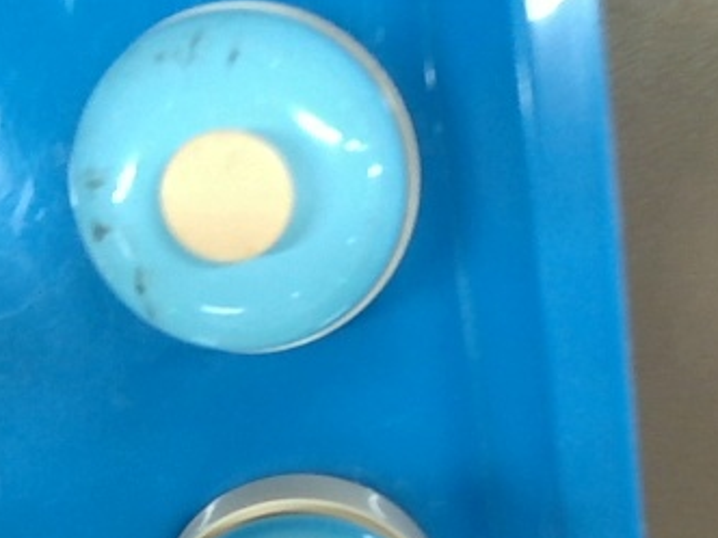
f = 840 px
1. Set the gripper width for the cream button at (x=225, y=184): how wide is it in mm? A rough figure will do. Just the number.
20
